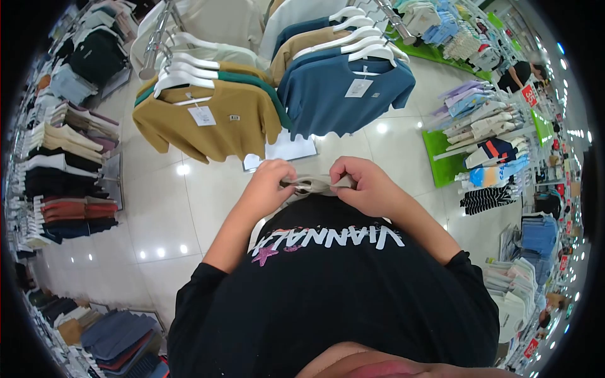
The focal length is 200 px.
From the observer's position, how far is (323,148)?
1.638 metres

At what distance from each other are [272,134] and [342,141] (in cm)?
109.6

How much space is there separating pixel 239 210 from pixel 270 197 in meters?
0.065

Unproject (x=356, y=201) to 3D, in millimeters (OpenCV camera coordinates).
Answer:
(84, 10, 282)

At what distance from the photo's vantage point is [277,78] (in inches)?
25.79

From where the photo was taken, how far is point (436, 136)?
155.1cm

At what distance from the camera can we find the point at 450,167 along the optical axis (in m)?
1.710

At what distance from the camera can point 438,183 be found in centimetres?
172.6

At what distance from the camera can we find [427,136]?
1.633m

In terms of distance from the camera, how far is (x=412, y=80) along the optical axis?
0.527 meters

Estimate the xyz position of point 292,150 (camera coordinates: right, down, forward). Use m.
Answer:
(-0.062, -0.356, 1.539)

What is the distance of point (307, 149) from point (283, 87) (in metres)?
1.022

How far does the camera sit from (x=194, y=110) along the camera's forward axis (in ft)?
1.617

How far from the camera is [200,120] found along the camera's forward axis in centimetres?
56.3

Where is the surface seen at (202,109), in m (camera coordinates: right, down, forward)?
(-0.294, -0.256, 0.494)

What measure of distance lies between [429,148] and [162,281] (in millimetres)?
3075

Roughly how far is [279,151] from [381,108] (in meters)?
0.926
